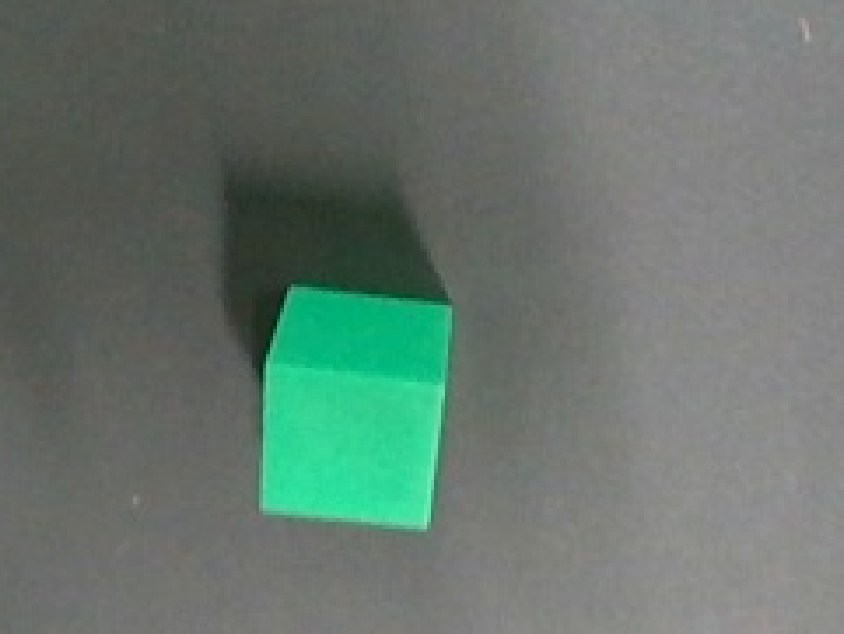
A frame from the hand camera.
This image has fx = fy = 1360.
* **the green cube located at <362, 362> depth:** 26.5 centimetres.
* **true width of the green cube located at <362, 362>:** 3.5 centimetres.
